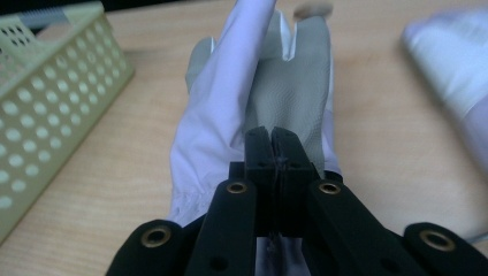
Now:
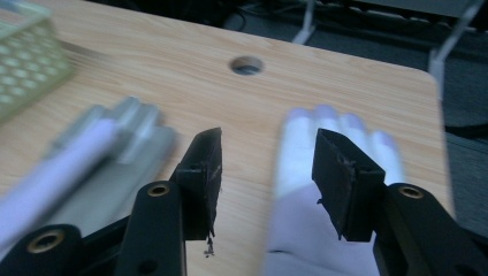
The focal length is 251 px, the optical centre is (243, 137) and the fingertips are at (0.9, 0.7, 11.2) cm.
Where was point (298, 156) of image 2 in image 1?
[465, 57]
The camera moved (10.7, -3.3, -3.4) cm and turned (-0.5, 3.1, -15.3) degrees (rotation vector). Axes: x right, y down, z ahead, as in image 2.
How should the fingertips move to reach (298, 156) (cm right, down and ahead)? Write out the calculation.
In image 1: (465, 57)
Lens distortion: small
Corrected for the turn = (465, 57) rotated by (0.5, -3.1, 15.3) degrees = (455, 115)
Parallax in x = 455 - 298 = 157 px
Pixels from centre = 455 - 243 = 212 px
Depth = (focal length * move right - pixels from centre * move ahead) / parallax = (251 * 10.7 - 212 * (-3.4)) / 157 = (2685.7 - (-720.8)) / 157 = 3406.5 / 157 = 21.7 cm
Right of the camera = (x - centre x) * depth / focal length = (298 - 243) * 21.7 / 251 = 4.8 cm
Down from the camera = (y - centre y) * depth / focal length = (156 - 137) * 21.7 / 251 = 1.6 cm
Offset = (right, down, depth) - fingertips = (4.8, 1.6, 21.7) - (0.9, 0.7, 11.2) = (3.9, 0.9, 10.5) cm
Between the fingers? no
